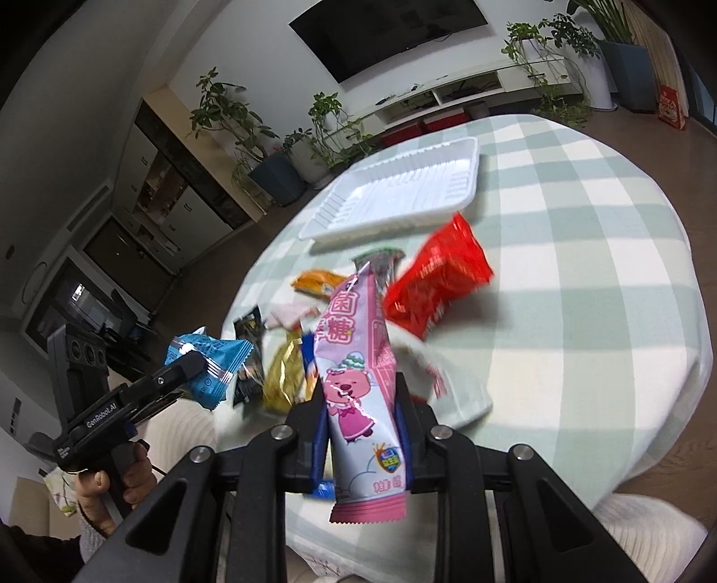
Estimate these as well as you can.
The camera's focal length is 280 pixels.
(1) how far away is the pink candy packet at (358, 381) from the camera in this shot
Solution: 9.8 cm
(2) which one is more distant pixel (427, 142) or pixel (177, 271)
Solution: pixel (177, 271)
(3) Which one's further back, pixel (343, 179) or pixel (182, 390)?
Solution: pixel (343, 179)
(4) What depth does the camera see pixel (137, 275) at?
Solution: 389.2 cm
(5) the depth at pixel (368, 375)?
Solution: 9.9 cm
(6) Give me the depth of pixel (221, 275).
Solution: 256.8 cm
